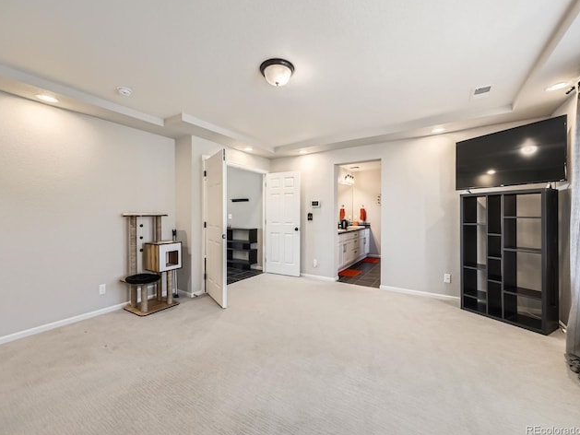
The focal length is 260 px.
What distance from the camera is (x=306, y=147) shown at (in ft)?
15.3

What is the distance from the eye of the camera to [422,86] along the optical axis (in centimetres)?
264

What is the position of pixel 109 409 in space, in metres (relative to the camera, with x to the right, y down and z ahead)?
(-1.18, 1.25, 1.69)

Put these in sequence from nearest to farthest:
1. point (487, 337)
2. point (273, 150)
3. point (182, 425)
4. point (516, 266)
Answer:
point (182, 425), point (487, 337), point (516, 266), point (273, 150)

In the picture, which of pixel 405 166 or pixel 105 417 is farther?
pixel 405 166

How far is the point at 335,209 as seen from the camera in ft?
15.9

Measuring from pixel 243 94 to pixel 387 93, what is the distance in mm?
1574

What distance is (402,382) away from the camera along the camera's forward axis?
195cm

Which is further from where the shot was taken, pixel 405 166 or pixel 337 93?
pixel 405 166

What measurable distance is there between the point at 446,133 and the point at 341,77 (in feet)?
7.25

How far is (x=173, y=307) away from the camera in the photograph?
3.52 m

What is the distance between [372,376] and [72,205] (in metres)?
3.65

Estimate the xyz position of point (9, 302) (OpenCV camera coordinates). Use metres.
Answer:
(-2.81, 0.85, 2.60)

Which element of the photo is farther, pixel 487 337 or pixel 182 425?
pixel 487 337

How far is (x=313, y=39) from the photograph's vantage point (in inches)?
76.4

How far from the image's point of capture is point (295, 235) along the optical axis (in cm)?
513

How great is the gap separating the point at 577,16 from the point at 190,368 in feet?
11.9

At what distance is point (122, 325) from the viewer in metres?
2.94

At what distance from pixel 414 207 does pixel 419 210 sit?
0.26 ft

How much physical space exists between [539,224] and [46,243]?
226 inches

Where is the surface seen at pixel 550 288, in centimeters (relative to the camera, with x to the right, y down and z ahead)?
(277, 75, 275)

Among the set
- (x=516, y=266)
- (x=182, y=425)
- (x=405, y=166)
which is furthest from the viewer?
(x=405, y=166)

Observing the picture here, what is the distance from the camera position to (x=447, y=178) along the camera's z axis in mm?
3773
